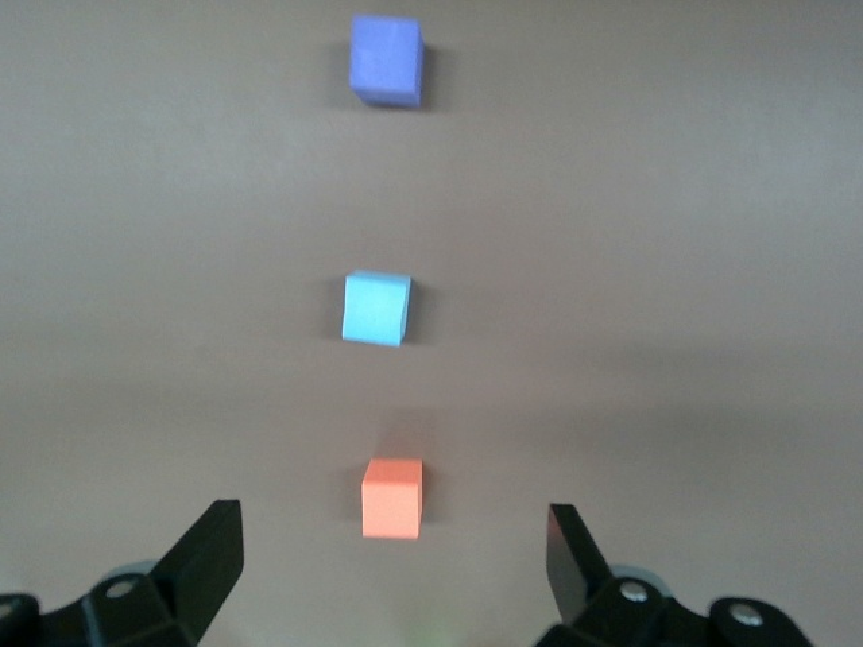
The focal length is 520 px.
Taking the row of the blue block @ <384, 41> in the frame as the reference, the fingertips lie below it.
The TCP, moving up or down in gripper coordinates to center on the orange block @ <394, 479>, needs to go 0.153 metres down.
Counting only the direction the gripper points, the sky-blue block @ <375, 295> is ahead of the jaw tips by 0.350 metres.
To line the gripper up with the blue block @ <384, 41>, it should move 0.031 metres left and 0.278 metres up.
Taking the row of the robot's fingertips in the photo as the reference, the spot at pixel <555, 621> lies below it.
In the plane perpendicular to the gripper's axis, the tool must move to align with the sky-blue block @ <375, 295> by 0.043 metres left and 0.048 metres up.
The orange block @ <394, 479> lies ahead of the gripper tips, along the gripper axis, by 0.389 metres.
